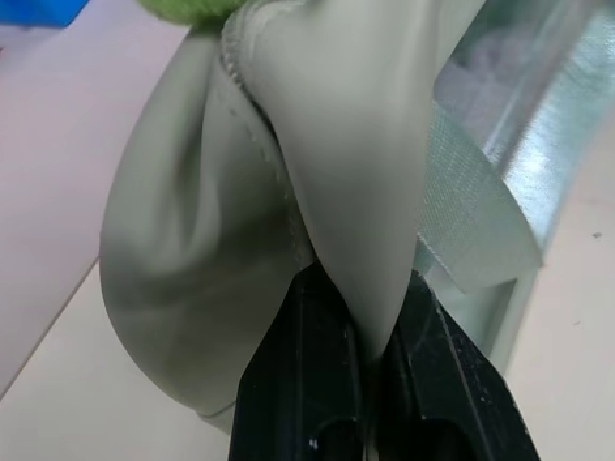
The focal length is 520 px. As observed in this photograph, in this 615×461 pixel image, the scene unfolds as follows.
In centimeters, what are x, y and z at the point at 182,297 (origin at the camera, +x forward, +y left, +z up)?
(9.4, 2.3, -1.2)

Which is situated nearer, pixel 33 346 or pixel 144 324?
pixel 144 324

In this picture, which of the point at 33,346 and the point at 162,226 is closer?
the point at 162,226

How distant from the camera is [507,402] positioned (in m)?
0.062

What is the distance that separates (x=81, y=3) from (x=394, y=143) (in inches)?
17.39

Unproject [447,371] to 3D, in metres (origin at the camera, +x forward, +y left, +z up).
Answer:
(0.063, -0.017, -0.018)

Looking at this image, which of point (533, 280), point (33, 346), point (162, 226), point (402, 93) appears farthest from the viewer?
point (33, 346)

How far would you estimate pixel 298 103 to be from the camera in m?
0.069

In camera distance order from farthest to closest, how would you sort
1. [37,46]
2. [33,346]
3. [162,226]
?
[37,46], [33,346], [162,226]

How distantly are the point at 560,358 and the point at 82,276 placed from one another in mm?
239

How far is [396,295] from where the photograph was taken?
0.069 meters

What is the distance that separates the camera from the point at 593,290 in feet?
0.671

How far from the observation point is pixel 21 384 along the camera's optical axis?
0.259 metres

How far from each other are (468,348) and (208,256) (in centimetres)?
4.6

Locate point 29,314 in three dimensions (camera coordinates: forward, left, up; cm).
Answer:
(28.1, 15.3, -4.6)

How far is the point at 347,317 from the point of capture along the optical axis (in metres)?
0.071

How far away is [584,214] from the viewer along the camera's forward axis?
0.221 m

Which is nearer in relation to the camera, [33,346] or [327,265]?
[327,265]

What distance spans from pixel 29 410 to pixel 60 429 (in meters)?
0.023

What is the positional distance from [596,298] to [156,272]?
18.2 cm

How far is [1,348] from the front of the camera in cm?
27.4

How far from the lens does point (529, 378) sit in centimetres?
19.4
